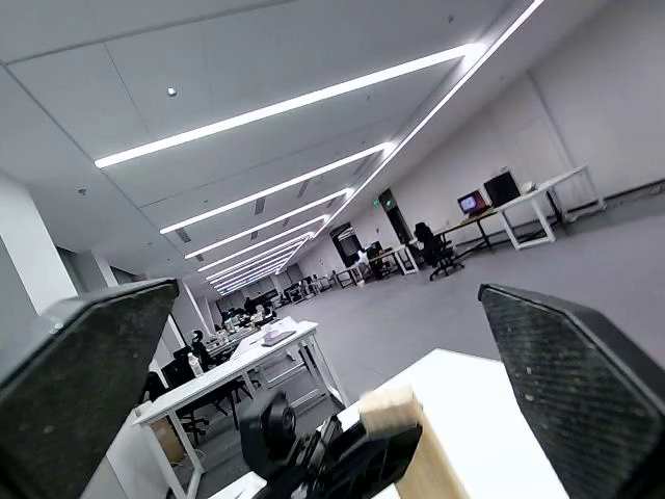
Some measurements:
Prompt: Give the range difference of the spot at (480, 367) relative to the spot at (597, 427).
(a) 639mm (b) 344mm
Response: (a) 639mm

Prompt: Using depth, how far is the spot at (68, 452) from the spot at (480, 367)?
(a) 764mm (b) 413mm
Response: (a) 764mm

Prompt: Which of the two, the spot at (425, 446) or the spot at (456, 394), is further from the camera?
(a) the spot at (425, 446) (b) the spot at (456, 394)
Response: (b) the spot at (456, 394)

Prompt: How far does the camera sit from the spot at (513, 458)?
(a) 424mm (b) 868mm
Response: (a) 424mm

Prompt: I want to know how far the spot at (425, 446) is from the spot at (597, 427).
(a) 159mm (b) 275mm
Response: (a) 159mm

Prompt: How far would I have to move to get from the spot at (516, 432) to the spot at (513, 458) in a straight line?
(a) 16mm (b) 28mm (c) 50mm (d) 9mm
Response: (c) 50mm

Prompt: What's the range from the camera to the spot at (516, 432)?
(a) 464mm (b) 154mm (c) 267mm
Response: (a) 464mm

